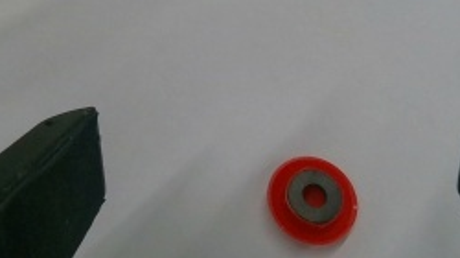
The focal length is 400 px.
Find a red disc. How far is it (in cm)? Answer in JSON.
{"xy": [308, 233], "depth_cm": 12.6}
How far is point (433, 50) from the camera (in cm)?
18.2
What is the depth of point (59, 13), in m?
0.169
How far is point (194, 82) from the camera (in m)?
0.158
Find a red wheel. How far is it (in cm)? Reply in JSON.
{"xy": [311, 194], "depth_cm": 13.2}
